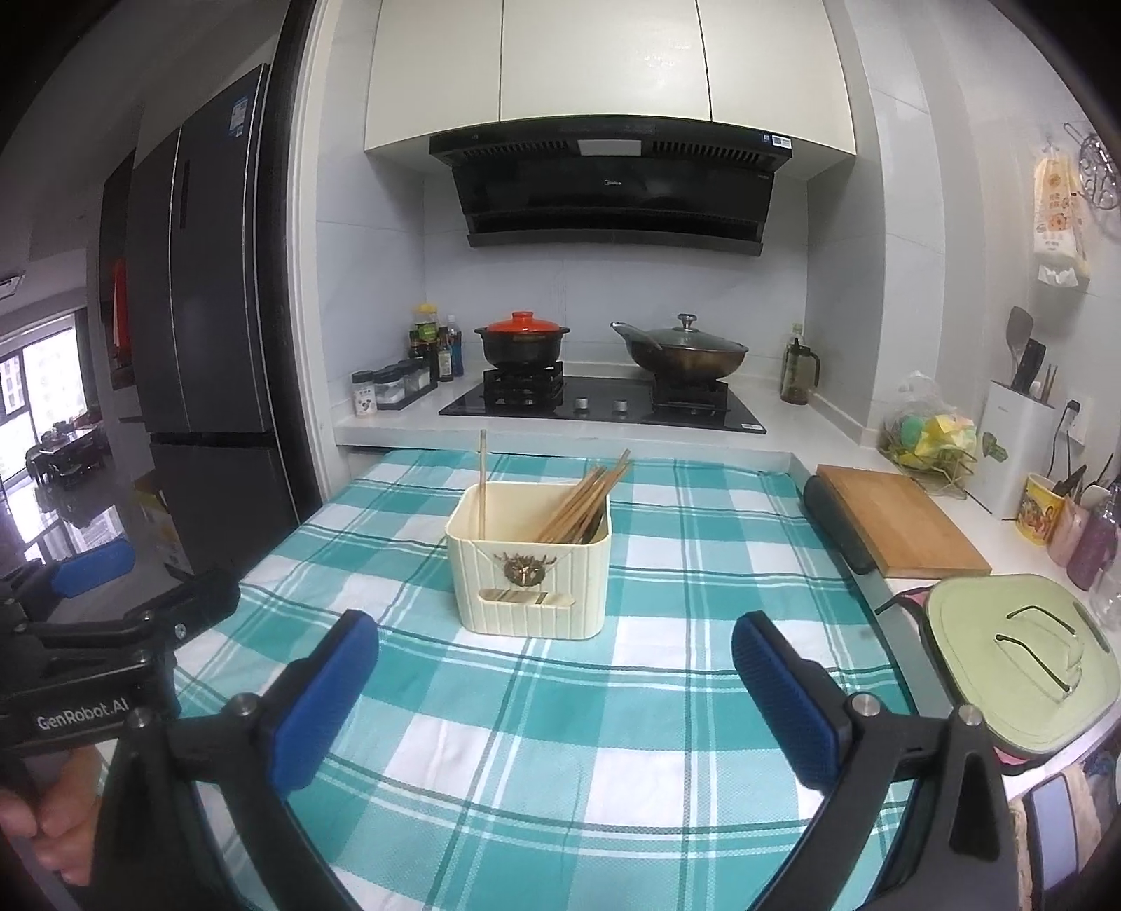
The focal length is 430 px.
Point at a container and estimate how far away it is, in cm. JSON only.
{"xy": [516, 586], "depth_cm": 40.3}
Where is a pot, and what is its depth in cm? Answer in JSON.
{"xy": [683, 352], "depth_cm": 88.2}
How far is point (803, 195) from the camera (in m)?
0.94
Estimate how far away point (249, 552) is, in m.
1.11
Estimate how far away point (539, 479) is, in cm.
76.9
